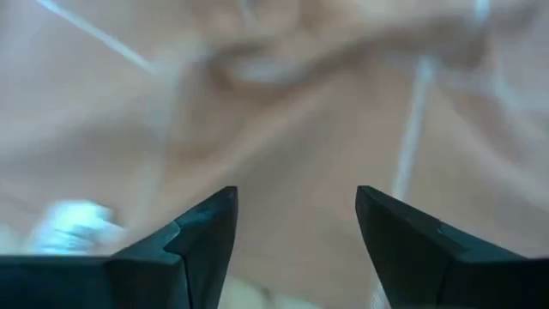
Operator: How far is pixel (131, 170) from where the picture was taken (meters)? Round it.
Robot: 0.18 m
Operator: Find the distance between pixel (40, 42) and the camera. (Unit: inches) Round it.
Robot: 8 in
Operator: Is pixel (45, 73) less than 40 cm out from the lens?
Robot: yep
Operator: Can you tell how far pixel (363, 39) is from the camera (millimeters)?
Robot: 189 mm
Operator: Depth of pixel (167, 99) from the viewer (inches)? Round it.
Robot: 8 in
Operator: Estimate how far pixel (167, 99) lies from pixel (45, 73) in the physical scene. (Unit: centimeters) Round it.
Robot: 10 cm
